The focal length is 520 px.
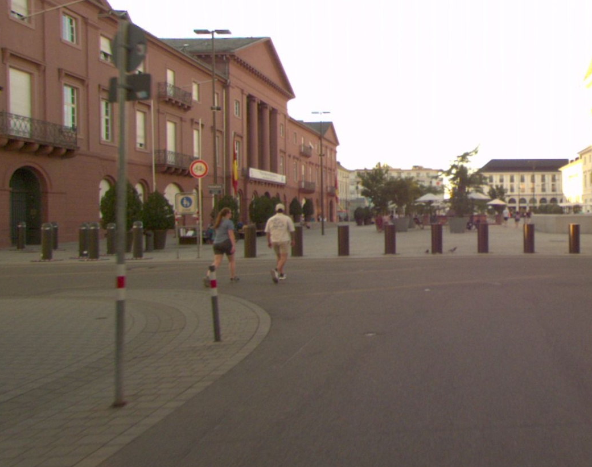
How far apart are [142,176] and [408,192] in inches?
724

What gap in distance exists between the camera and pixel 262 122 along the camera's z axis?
67.0m

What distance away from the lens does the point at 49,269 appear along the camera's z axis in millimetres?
18787

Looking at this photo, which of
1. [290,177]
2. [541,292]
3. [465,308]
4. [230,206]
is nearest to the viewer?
[465,308]

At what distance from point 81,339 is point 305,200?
70.2 meters

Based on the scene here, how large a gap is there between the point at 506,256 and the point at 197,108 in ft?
123

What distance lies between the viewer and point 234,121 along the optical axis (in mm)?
54067

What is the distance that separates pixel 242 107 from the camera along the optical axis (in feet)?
184

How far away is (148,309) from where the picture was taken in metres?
10.8

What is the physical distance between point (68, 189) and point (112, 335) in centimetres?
2730

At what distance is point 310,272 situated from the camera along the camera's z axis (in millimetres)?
14495

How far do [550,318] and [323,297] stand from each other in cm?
474

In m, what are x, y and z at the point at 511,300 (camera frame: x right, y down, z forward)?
(3.93, 1.26, 8.91)

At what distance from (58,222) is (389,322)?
2856cm

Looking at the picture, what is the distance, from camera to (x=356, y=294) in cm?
1073

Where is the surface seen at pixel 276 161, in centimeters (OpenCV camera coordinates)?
(-144, -866, 6631)

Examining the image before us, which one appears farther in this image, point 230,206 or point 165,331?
point 230,206

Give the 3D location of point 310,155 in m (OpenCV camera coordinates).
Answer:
(2.98, -11.47, 79.25)

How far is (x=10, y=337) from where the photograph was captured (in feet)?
29.5

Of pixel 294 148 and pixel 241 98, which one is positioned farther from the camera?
pixel 294 148

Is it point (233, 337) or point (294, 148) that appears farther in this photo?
point (294, 148)

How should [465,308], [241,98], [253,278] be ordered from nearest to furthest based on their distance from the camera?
[465,308], [253,278], [241,98]

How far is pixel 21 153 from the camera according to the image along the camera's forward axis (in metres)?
30.8
